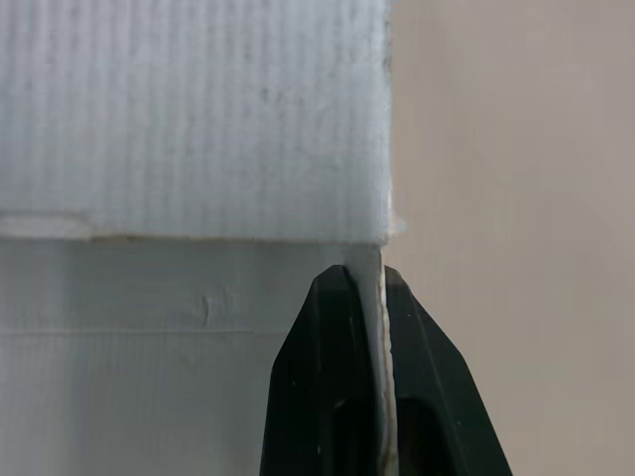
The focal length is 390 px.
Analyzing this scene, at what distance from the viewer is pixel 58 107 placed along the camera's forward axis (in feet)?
0.26

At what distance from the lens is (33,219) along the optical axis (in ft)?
0.26

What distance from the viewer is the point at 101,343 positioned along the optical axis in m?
0.11

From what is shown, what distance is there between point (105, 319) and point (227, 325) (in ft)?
0.12

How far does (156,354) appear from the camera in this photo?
11.2 centimetres

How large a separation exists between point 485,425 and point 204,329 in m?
0.08

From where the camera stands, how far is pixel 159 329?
11.3cm

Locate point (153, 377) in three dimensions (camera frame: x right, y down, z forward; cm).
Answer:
(-4.7, 4.0, 11.2)

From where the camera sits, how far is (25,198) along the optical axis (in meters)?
0.08

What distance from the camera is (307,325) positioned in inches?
2.73

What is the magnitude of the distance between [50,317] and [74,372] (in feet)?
0.06

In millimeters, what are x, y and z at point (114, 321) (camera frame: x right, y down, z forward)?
(-59, 24, 113)

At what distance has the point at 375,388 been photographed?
0.06 metres

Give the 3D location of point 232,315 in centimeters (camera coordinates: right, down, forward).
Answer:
(-2.4, 2.2, 11.1)

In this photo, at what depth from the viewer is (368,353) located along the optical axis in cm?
6.6
